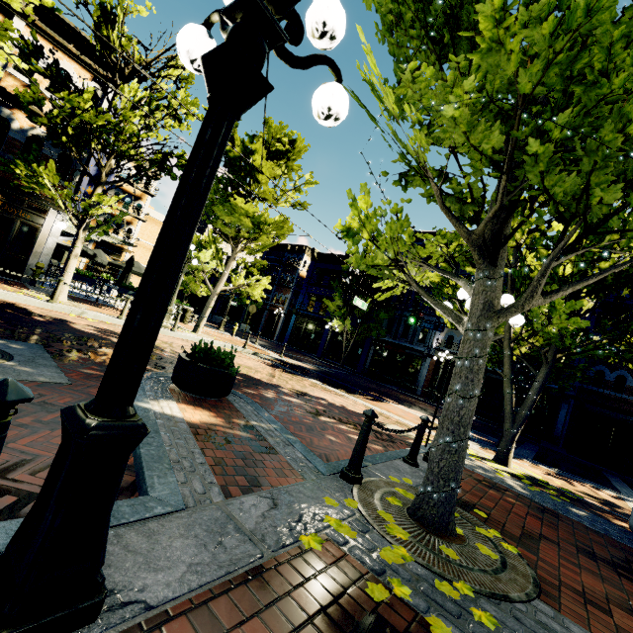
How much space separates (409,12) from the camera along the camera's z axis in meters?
3.61

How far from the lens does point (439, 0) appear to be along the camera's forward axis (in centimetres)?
306

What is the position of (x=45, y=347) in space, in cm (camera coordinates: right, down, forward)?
(-476, 55, 557)

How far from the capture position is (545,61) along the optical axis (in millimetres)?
1985

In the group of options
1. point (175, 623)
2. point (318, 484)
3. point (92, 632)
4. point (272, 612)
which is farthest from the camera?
point (318, 484)

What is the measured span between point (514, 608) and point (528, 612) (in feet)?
0.39

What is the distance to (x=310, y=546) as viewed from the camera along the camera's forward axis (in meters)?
2.34

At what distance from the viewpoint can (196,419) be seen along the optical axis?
13.7 feet

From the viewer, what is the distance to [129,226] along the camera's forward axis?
97.0ft

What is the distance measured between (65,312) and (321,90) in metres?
11.0

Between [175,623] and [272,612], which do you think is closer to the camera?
[175,623]

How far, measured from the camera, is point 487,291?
3.51 m

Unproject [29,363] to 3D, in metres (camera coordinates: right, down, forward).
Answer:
(-4.10, 0.67, 4.51)

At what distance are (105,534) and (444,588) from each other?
7.82 ft

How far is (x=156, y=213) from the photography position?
33.2m

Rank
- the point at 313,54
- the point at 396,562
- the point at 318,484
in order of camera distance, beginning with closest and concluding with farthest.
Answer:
1. the point at 313,54
2. the point at 396,562
3. the point at 318,484

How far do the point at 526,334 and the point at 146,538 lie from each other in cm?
1024

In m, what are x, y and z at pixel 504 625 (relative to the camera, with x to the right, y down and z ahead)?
(1.32, 2.17, 2.22)

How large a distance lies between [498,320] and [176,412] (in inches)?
159

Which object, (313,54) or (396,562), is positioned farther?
(396,562)

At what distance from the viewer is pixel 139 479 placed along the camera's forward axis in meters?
2.63

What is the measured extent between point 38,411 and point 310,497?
2950 mm

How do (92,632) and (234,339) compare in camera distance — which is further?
(234,339)
